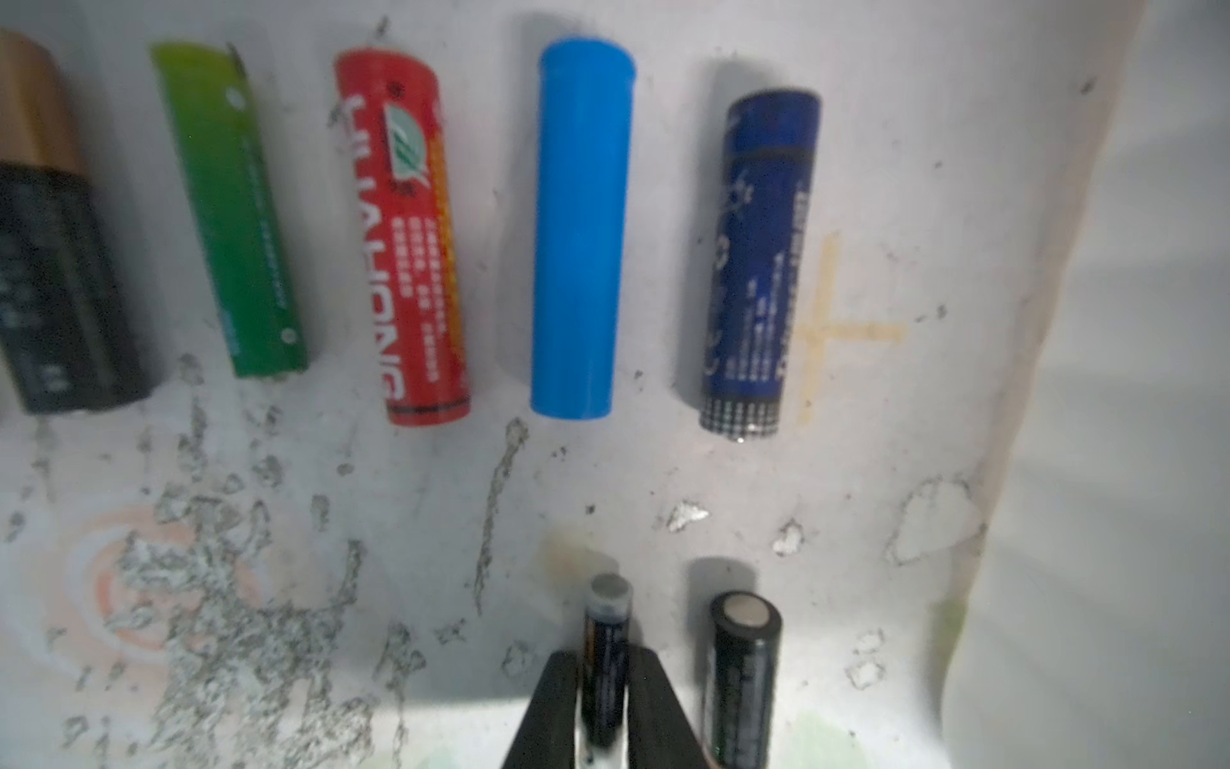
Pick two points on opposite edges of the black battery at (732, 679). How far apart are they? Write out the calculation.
True span ≈ 1.3 cm
Edges: (708, 678), (775, 683)
Apparent span = √((775 − 708)² + (683 − 678)²) = 67 px
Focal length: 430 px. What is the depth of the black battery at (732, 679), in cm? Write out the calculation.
Distance = focal length × true span ÷ apparent span = 430 × 1.3 ÷ 67 = 8.3 cm
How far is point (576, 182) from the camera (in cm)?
6.1
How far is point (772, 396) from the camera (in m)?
0.069
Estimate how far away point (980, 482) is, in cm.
8.8
